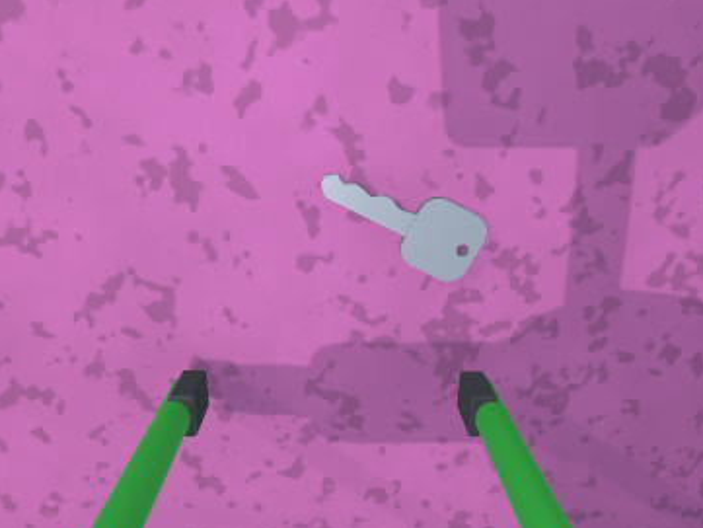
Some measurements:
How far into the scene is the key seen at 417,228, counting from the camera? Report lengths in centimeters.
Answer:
16.5 cm
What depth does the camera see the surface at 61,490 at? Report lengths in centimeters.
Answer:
18.8 cm
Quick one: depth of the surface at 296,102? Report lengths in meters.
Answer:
0.155 m
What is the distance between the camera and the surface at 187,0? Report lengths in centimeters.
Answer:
14.6 cm
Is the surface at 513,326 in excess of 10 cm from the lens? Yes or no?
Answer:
Yes
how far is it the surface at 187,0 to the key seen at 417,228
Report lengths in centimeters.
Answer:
9.1 cm
